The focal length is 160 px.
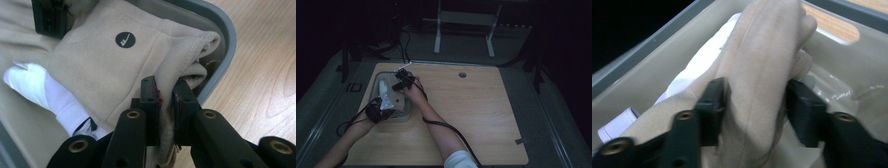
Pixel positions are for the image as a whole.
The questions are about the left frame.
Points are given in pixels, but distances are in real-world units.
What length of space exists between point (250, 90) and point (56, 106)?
199mm

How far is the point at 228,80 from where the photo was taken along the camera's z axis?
183mm

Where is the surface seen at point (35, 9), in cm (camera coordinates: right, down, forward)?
(-7.5, -4.9, 10.4)

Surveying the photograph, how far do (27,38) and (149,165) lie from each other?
6.56 inches

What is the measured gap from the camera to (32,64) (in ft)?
0.568

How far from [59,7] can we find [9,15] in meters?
0.087

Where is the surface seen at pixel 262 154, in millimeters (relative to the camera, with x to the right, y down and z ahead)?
(41, 25, 56)

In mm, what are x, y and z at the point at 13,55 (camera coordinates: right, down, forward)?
(-148, -31, 173)

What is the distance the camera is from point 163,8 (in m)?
0.149

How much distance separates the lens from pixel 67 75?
137 mm

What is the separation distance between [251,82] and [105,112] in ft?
0.525

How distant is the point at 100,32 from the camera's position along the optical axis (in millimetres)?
147

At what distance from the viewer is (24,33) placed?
15.7 centimetres

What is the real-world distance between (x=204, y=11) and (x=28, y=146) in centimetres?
19.4

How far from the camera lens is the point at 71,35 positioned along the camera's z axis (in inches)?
5.84

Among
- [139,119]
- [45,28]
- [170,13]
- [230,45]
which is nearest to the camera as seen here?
[139,119]

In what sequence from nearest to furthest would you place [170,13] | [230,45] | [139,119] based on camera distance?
[139,119] → [230,45] → [170,13]

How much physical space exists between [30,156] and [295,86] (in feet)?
0.874

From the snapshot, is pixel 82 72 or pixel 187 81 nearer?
pixel 187 81

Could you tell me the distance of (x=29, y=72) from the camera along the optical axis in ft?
0.566

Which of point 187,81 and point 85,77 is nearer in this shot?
point 187,81

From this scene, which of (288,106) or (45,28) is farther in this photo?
(288,106)

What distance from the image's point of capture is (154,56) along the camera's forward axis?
0.411ft
